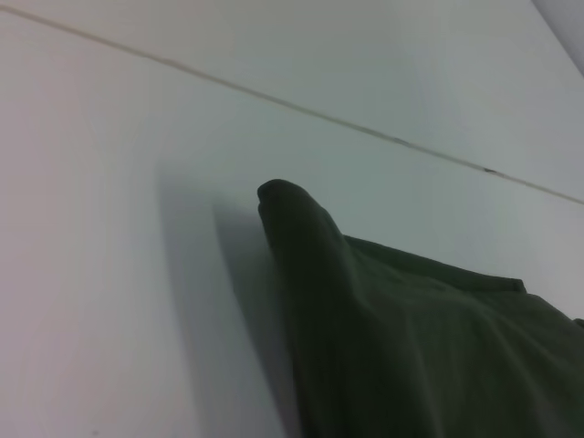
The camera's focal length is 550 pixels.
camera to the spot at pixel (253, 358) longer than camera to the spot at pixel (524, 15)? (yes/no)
no
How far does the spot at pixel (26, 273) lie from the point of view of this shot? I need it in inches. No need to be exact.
about 7 inches
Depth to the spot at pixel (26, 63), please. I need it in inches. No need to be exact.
about 9 inches
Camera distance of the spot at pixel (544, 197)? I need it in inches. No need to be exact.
about 19 inches
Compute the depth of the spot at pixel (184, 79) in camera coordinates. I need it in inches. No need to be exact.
about 11 inches
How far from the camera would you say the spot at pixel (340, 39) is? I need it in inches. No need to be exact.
about 17 inches
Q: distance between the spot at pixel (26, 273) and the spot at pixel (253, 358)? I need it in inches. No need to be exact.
about 3 inches
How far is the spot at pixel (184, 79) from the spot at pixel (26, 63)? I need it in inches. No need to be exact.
about 3 inches
